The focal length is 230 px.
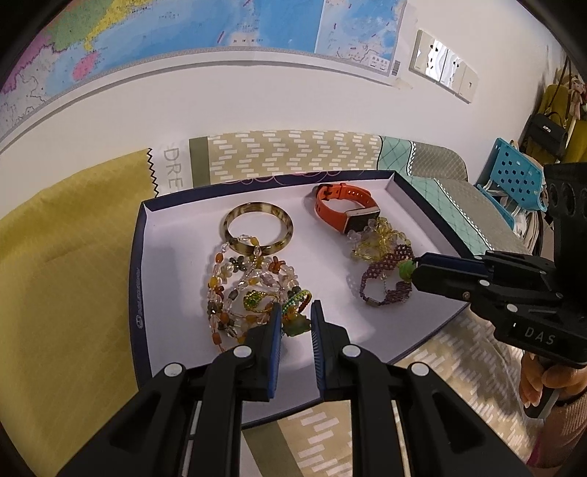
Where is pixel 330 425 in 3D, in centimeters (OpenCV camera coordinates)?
(2.3, 10.8, 11.0)

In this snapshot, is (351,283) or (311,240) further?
(311,240)

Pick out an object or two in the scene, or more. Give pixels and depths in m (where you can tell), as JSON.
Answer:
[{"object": "green pendant", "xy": [298, 326], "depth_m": 0.115}, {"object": "tortoiseshell bangle", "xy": [257, 229]}, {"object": "yellow crystal bracelet", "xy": [378, 242]}, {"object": "white-lined tray", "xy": [137, 279], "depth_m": 0.127}, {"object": "orange watch", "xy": [341, 209]}, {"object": "blue plastic chair", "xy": [514, 176]}]

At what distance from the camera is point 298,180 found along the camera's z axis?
22.4 centimetres

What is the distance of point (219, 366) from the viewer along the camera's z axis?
70mm

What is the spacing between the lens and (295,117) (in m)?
0.266

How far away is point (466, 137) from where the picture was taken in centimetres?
41.6

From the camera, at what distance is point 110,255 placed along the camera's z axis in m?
0.160

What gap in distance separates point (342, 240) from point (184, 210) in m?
0.150

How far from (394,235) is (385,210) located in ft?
0.197

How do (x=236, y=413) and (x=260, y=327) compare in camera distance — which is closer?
(x=236, y=413)

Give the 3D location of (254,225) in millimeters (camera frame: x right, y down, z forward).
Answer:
(-37, -25, 202)

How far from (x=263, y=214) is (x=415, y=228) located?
0.582 feet

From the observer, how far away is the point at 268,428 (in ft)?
0.344

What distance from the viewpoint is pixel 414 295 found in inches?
7.07

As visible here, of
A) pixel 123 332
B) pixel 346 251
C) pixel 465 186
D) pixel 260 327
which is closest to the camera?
pixel 260 327

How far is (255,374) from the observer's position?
73 mm
